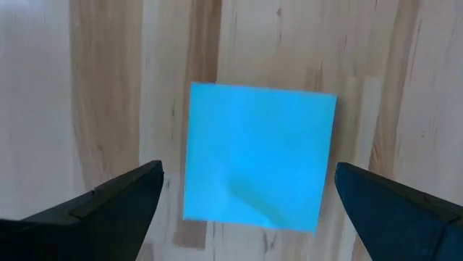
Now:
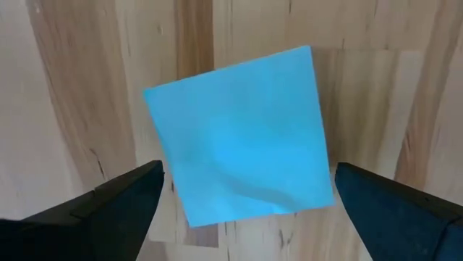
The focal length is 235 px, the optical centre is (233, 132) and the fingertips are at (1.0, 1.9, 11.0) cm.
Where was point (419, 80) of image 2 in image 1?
[381, 101]
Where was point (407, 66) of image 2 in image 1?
[371, 90]
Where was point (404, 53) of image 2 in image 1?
[367, 80]
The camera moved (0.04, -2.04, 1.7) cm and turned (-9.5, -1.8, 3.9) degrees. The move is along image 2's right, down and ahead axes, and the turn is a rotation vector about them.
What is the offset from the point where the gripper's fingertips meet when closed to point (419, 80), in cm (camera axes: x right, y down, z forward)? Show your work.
In image 1: (381, 101)
Lens distortion: small
Corrected for the turn = (381, 101) rotated by (9.5, 1.8, -3.9) degrees = (394, 48)
Parallax in y = 48 − 80 = -32 px
Pixels from centre = 48 − 132 = -84 px
Depth = (focal length × move down − pixels from centre × move ahead) ÷ parallax = (235 × (-2.04) − (-84) × 1.7) ÷ (-32) = (-479.4 − (-142.8)) ÷ (-32) = -336.6 ÷ (-32) = 10.5 cm
Right of the camera ≈ 8.5 cm
Down from the camera ≈ -2.4 cm
Offset = (right, down, depth) − fingertips = (8.5, -2.4, 10.5) − (1.0, 1.9, 11.0) = (7.5, -4.3, -0.5) cm
If I closed now, would that point be between the fingertips? no
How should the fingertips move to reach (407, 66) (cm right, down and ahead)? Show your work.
In image 1: (371, 90)
Lens distortion: small
Corrected for the turn = (371, 90) rotated by (9.5, 1.8, -3.9) degrees = (383, 36)
Parallax in y = 36 − 66 = -30 px
Pixels from centre = 36 − 132 = -96 px
Depth = (focal length × move down − pixels from centre × move ahead) ÷ parallax = (235 × (-2.04) − (-96) × 1.7) ÷ (-30) = (-479.4 − (-163.2)) ÷ (-30) = -316.2 ÷ (-30) = 10.5 cm
Right of the camera = (x − centre x) × depth ÷ focal length = (407 − 233) × 10.5 ÷ 235 = 7.8 cm
Down from the camera = (y − centre y) × depth ÷ focal length = (66 − 132) × 10.5 ÷ 235 = -2.9 cm
Offset = (right, down, depth) − fingertips = (7.8, -2.9, 10.5) − (1.0, 1.9, 11.0) = (6.8, -4.8, -0.5) cm
If I closed now, would that point be between the fingertips? no
